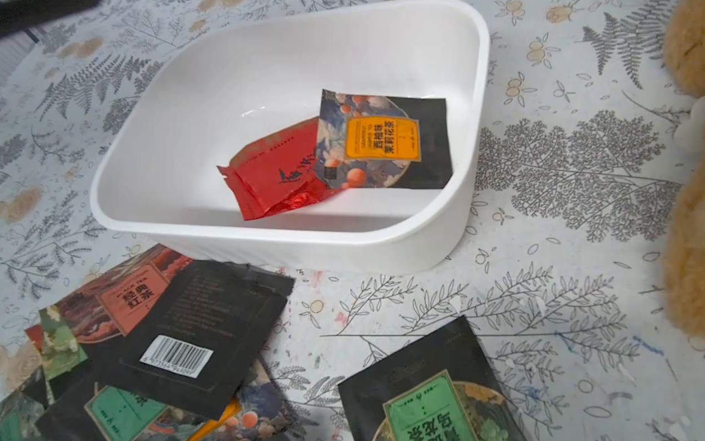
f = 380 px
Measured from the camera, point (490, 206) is 8.9 in away.
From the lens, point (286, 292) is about 9.8 in away.
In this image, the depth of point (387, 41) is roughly 11.4 in.
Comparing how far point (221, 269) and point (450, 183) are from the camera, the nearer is point (450, 183).
